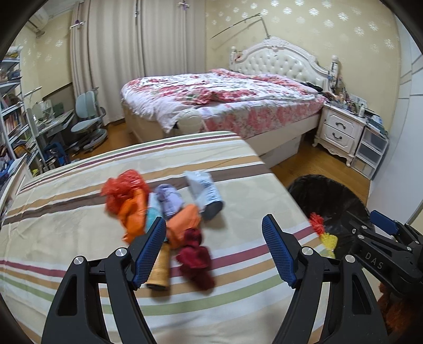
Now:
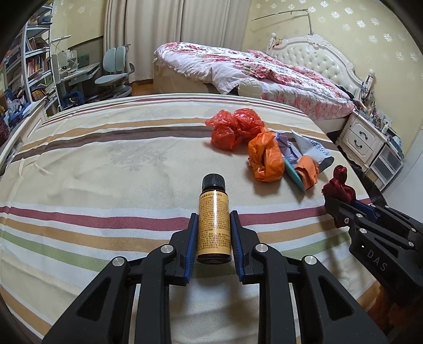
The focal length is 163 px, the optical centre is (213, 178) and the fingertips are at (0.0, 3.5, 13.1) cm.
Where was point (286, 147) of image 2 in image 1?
[165, 201]
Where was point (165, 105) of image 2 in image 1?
[94, 170]
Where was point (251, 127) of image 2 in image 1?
[129, 190]
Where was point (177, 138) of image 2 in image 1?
[88, 207]
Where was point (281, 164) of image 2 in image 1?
[139, 229]
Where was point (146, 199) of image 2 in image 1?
[66, 258]
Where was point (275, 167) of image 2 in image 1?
[134, 233]
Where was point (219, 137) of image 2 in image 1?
[109, 204]
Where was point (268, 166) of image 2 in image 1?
[128, 233]
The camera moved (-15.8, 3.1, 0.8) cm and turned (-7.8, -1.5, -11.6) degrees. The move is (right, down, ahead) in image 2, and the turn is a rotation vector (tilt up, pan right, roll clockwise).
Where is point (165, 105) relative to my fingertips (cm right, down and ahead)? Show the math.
Match in image 1: (94, 170)
Lens distortion: too large to triangulate
Depth by eye ≈ 28.5 cm
Right of the camera ≈ -9.3 cm
Down from the camera ≈ -14.2 cm
Offset = (right, down, depth) − fingertips = (-9.3, -14.2, 28.5) − (0.0, 3.5, 13.1) = (-9.3, -17.7, 15.4) cm
Between the fingers? no
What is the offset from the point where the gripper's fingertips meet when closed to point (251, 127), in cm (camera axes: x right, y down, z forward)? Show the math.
Match in image 1: (129, 190)
Lens distortion: too large to triangulate
Depth by eye ≈ 19.7 cm
Right of the camera ≈ 4.8 cm
Down from the camera ≈ -6.4 cm
Offset = (right, down, depth) − fingertips = (4.8, -6.4, 19.7) − (0.0, 3.5, 13.1) = (4.8, -9.9, 6.6) cm
Between the fingers? no
